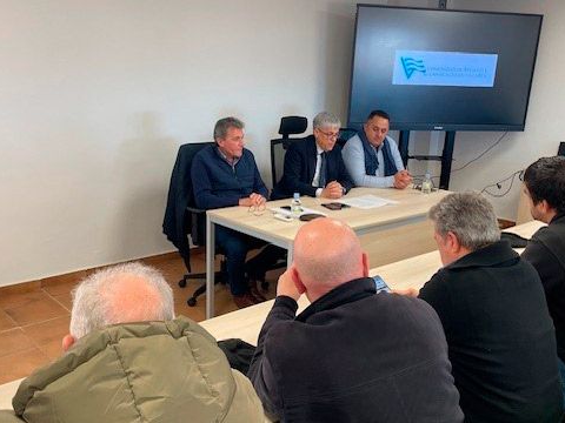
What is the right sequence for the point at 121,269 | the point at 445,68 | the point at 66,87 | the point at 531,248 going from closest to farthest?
the point at 121,269 < the point at 531,248 < the point at 66,87 < the point at 445,68

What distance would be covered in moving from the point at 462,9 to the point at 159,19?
2.95 meters

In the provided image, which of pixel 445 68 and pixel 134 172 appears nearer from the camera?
pixel 134 172

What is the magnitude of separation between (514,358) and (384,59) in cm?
398

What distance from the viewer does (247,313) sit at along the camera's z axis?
2.03 metres

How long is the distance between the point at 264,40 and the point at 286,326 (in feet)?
12.6

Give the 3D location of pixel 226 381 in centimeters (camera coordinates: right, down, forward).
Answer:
(-9, 28, 96)

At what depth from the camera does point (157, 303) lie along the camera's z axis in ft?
3.54

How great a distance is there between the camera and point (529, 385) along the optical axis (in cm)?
158

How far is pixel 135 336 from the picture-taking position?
919 millimetres

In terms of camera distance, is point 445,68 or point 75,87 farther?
point 445,68

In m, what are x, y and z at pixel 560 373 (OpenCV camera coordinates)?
(0.93, 0.54, 1.99)

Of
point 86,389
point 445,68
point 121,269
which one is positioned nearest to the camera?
point 86,389

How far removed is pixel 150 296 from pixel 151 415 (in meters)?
0.27

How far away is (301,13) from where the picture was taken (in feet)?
16.4

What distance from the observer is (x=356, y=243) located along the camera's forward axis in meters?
1.48

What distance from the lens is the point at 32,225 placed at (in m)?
3.89

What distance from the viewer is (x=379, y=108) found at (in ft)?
17.2

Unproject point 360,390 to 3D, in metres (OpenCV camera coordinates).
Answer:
(0.16, 0.37, 1.23)

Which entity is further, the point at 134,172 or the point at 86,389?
the point at 134,172

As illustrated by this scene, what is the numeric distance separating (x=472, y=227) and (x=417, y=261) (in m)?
0.92

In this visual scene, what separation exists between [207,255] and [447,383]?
226 cm

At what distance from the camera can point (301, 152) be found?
412cm
